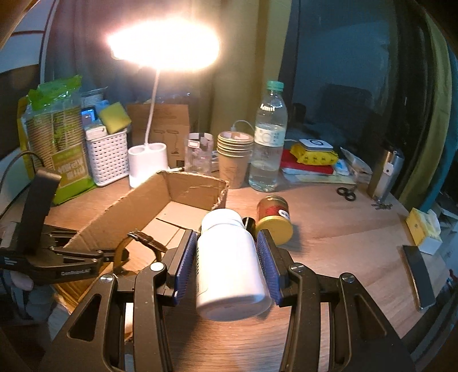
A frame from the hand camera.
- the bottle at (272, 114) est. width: 60 mm
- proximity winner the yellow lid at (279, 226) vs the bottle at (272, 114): the yellow lid
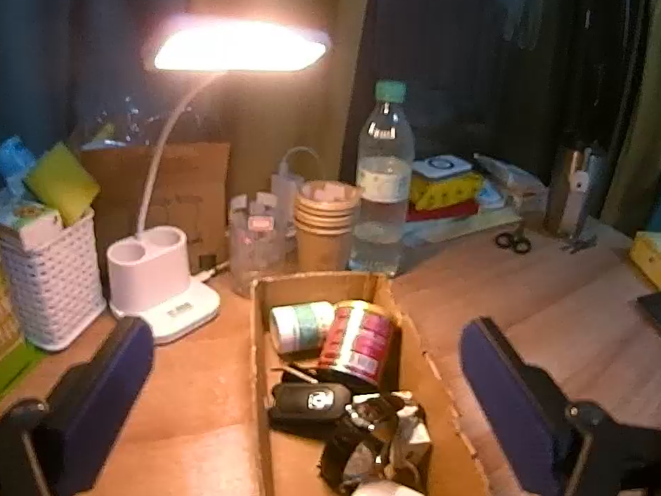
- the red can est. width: 51 mm
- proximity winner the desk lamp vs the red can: the red can
